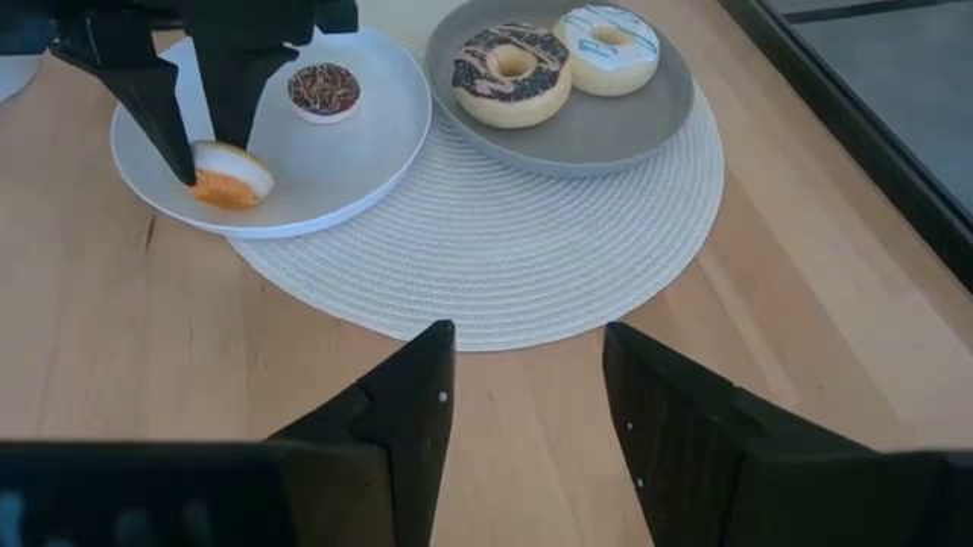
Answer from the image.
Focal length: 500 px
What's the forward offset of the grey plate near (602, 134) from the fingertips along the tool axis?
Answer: 0.258 metres
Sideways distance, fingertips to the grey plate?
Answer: right by 0.071 metres
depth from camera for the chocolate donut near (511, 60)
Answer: 0.337 metres
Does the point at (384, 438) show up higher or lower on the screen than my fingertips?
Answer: lower
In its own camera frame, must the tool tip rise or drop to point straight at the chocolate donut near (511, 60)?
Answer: up
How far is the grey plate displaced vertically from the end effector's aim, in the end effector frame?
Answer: up by 0.024 metres
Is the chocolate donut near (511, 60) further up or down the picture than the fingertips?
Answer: up
